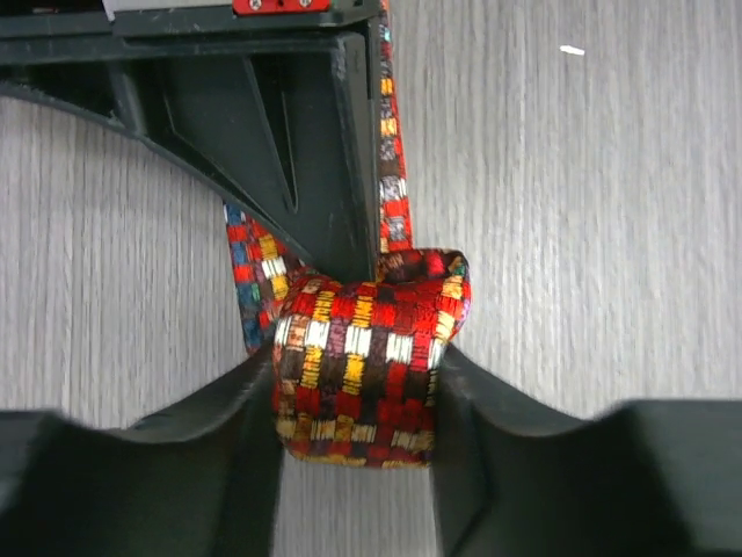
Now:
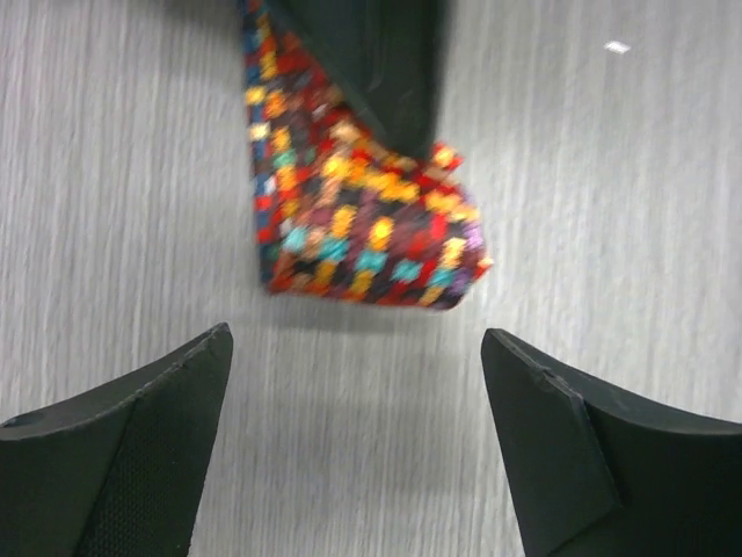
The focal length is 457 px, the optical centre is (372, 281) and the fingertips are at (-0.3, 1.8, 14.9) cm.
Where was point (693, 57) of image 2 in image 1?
[661, 53]
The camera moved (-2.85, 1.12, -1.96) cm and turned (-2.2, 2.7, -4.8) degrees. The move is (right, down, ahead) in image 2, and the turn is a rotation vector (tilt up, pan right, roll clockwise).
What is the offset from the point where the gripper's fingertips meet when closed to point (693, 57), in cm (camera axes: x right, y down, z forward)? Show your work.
Match in image 1: (661, 53)
Lens distortion: small
Without the rotation = (661, 53) rotated by (2.2, -2.7, 4.8) degrees = (655, 62)
Disparity in x = 655 - 693 = -38 px
Pixels from centre = 655 - 372 = 283 px
Depth = (focal length * move right - pixels from centre * move ahead) / disparity = (457 * (-2.85) - 283 * (-1.96)) / (-38) = (-1302.45 - (-554.68)) / (-38) = -747.77 / (-38) = 19.7 cm
Right of the camera: about 14.1 cm
Down from the camera: about -9.7 cm
From the fingertips = (right, down, depth) - fingertips = (14.1, -9.7, 19.7) - (-0.3, 1.8, 14.9) = (14.4, -11.5, 4.8) cm
Is that point where the fingertips would close? no
